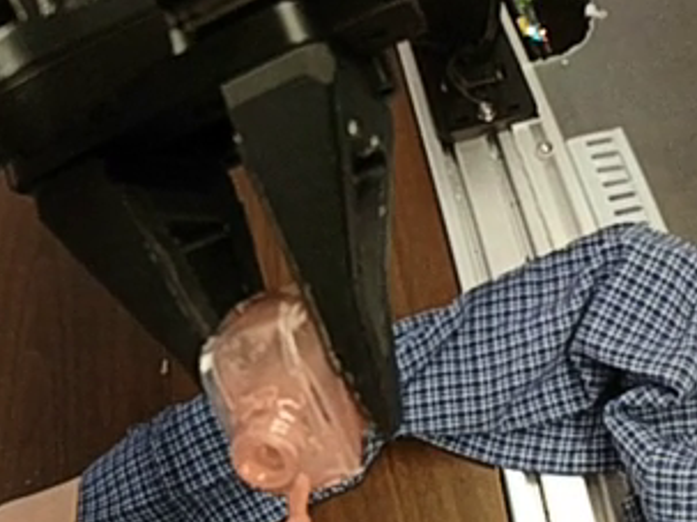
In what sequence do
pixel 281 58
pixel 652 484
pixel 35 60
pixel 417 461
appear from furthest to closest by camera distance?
pixel 417 461 > pixel 652 484 > pixel 281 58 > pixel 35 60

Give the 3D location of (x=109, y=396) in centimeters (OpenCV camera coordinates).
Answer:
(-14.7, 8.5, 45.7)

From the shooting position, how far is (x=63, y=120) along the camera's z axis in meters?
0.079

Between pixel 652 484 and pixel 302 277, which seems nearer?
pixel 302 277

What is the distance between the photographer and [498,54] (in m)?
0.517

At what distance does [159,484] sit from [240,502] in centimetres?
4.6

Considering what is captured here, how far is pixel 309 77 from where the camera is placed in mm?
131

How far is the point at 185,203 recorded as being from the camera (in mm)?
157

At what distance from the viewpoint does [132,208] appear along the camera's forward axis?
0.144 m

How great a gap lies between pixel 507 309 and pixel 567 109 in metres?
0.180

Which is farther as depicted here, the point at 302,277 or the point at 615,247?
the point at 615,247

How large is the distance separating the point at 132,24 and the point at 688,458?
298 mm

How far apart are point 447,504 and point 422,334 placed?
90 mm

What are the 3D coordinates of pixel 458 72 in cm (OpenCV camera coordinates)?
(7.6, -12.7, 51.3)

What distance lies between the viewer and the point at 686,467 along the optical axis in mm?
302

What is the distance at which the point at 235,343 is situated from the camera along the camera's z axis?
141mm

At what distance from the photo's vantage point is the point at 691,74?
1.609ft

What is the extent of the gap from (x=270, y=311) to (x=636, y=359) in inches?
9.42

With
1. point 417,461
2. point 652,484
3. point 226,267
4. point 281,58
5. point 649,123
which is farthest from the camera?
point 649,123

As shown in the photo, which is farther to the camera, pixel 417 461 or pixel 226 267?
pixel 417 461

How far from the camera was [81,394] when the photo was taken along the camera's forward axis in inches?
18.22

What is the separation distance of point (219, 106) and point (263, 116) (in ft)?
0.041

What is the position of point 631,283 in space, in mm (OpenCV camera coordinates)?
(134, 12, 350)
